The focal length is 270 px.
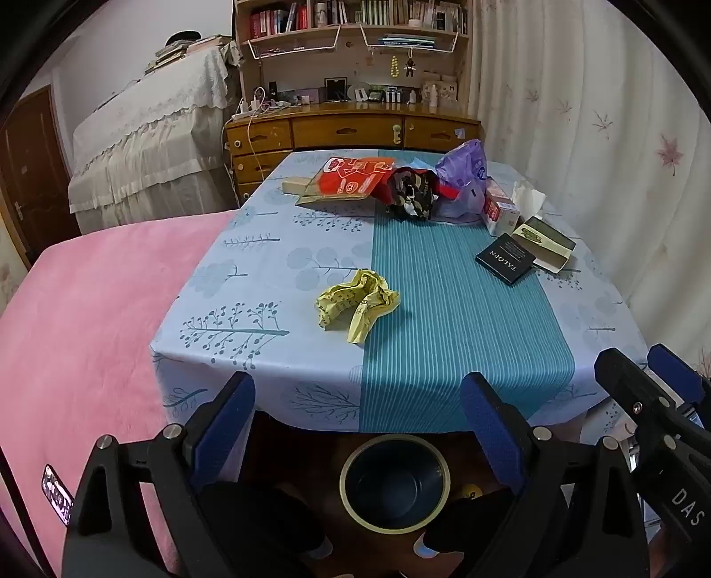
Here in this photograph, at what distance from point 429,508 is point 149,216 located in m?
1.84

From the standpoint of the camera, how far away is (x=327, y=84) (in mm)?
1190

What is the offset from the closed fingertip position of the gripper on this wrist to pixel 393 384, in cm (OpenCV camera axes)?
(3.4, 3.9, 9.8)

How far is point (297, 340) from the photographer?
0.837 ft

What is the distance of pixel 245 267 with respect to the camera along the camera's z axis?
334 mm

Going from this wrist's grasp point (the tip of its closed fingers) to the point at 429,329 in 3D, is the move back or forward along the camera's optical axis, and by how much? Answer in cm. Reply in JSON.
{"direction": "forward", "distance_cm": 13.1}

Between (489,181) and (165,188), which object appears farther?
(165,188)

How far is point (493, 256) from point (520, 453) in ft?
1.02

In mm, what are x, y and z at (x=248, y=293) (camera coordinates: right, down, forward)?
(-122, -7, 300)

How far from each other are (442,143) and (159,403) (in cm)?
130.6

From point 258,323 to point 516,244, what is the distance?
0.34 meters

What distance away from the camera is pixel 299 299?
292mm

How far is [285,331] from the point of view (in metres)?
0.26

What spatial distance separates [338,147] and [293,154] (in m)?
0.51

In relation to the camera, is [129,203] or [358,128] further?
[129,203]

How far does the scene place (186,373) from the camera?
25.6 centimetres

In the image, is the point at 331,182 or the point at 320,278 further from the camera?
the point at 331,182

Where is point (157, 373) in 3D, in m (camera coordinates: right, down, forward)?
(-0.238, 0.089, 0.259)

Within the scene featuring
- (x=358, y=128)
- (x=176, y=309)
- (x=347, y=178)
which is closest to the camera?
(x=176, y=309)

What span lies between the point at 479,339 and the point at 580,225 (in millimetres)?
488

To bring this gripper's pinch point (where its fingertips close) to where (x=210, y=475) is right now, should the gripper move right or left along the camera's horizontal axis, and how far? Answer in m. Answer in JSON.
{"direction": "left", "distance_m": 0.046}

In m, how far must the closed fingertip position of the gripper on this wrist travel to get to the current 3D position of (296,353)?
0.13

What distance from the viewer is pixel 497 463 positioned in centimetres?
7.2

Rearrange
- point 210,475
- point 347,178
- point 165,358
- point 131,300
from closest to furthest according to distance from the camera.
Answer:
point 210,475 → point 165,358 → point 347,178 → point 131,300

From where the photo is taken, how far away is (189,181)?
3.658 feet

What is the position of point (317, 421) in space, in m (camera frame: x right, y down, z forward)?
(-0.042, 0.142, 0.297)

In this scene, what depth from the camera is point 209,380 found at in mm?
258
